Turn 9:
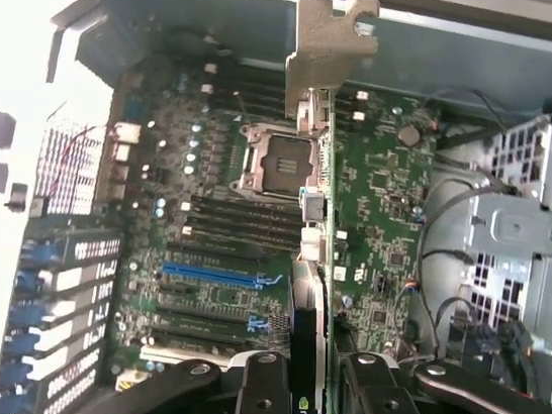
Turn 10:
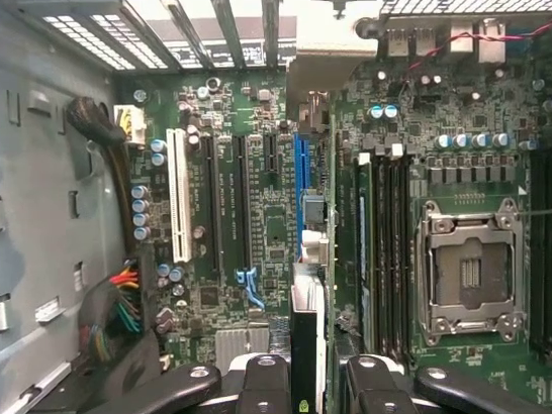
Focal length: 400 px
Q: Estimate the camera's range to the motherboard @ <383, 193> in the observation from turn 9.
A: 15.4 inches.
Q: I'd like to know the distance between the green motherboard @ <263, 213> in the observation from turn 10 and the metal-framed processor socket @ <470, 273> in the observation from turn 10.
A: 5.9 inches.
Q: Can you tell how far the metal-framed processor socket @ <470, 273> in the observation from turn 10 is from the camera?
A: 10.7 inches.
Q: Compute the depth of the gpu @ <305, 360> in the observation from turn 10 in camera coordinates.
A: 4.8 inches.
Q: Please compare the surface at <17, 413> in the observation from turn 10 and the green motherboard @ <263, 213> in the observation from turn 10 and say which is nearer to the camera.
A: The surface at <17, 413> in the observation from turn 10.
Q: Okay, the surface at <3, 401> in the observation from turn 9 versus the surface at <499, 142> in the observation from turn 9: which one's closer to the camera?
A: The surface at <3, 401> in the observation from turn 9.
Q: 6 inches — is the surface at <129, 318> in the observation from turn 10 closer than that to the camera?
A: No.
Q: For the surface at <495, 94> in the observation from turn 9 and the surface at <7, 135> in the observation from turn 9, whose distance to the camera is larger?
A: The surface at <7, 135> in the observation from turn 9.
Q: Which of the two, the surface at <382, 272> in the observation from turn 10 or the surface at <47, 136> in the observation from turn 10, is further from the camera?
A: The surface at <382, 272> in the observation from turn 10.
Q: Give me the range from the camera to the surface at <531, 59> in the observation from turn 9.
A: 10.5 inches.
